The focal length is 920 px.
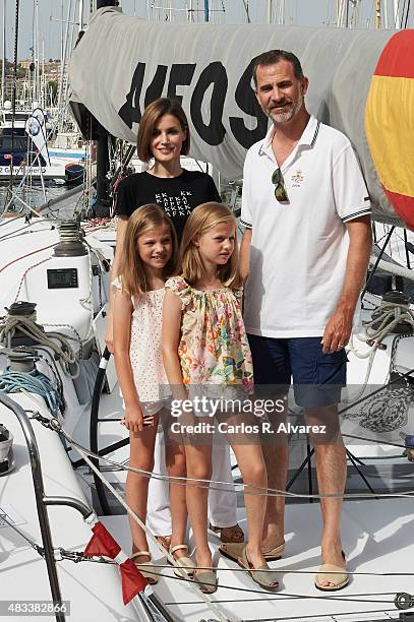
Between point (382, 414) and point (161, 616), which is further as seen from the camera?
point (382, 414)

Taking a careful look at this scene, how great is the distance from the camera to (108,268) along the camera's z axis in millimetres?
5719

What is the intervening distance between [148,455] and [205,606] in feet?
1.62

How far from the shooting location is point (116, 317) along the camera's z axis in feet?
9.22

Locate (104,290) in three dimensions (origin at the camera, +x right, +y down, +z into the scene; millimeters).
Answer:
(-603, -122, 5391)

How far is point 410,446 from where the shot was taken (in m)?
3.58

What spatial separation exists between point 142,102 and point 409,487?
1867 mm

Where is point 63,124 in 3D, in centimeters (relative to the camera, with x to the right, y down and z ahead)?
(-547, -711, 3500)

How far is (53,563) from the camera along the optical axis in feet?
6.99

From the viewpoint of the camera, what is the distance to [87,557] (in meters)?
2.29

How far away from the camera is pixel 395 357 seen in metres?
4.59

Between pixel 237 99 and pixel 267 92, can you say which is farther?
pixel 237 99

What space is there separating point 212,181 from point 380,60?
73 cm

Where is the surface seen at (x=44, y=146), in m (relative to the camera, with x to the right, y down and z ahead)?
(-2.42, -2.44, 13.65)

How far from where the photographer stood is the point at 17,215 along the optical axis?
7941 millimetres

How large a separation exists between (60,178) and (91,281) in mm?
26728

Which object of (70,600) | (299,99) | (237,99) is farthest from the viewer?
(237,99)

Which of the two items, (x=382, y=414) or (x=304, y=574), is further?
(x=382, y=414)

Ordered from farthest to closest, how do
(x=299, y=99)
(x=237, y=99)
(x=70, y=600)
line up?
(x=237, y=99) → (x=299, y=99) → (x=70, y=600)

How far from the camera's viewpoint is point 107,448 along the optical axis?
356 centimetres

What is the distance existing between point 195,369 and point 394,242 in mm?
10777

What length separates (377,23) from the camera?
13.7m

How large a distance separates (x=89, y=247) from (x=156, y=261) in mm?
2768
